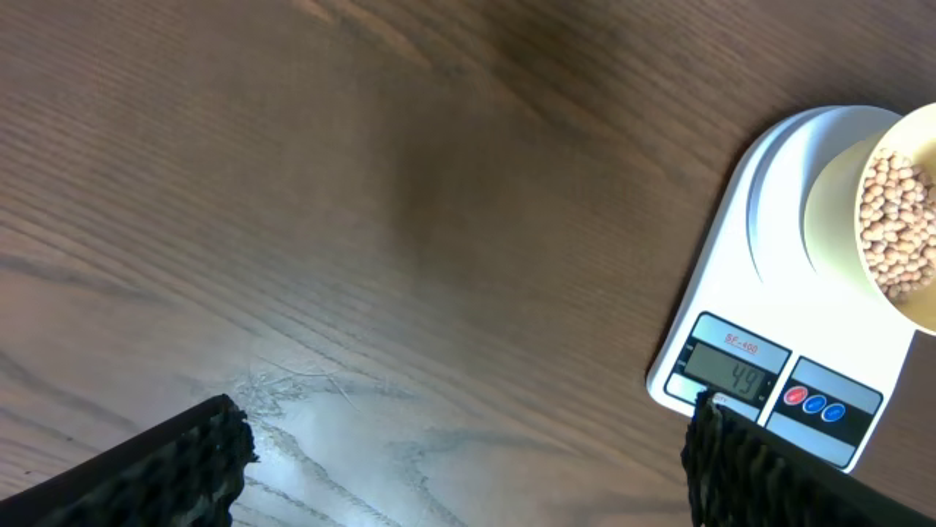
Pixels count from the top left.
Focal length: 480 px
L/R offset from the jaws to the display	0.145 meters to the right.
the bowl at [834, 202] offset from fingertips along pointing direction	0.163 meters.
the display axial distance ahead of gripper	0.156 meters.
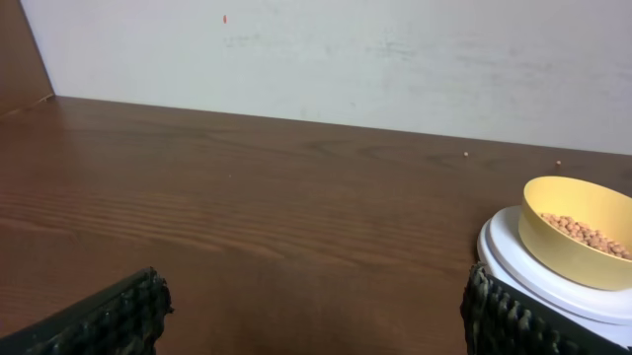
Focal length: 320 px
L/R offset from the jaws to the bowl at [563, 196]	0.252 meters to the right.
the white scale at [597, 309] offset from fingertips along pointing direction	0.116 meters.
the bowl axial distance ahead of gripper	0.215 meters.
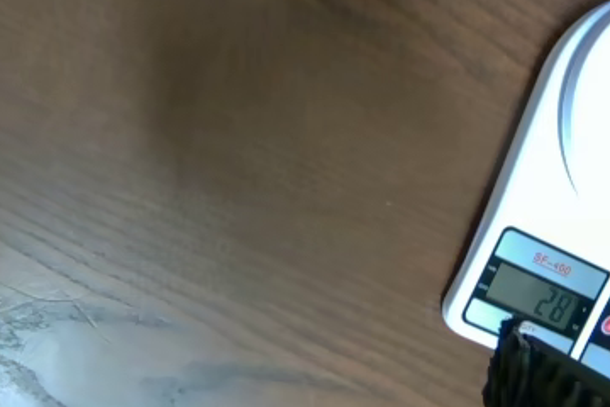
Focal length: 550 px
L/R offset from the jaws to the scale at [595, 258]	0.188 meters to the right.
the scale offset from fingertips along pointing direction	0.169 meters.
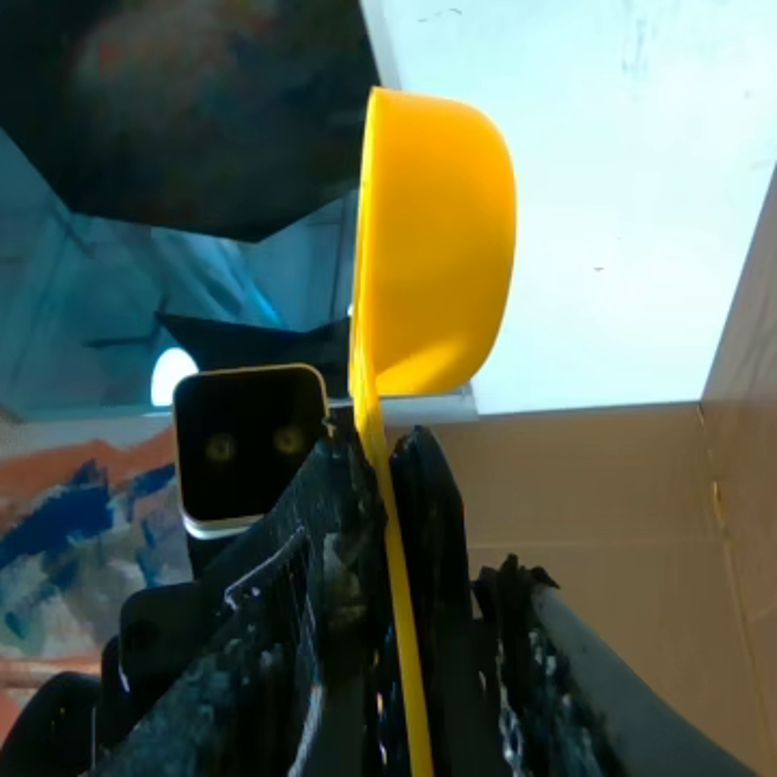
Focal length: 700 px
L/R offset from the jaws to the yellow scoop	0.011 meters to the right.
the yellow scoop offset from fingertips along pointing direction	0.048 meters.
